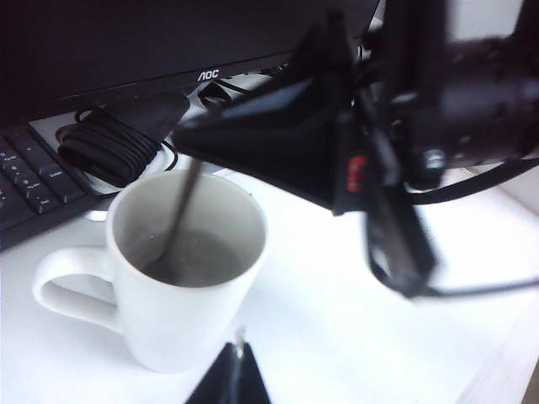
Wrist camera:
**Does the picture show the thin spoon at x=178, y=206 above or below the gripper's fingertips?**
above

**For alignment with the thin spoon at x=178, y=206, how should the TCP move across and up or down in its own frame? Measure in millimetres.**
50 millimeters left, 33 millimeters down

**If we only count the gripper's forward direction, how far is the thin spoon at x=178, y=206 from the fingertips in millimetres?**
about 133 millimeters

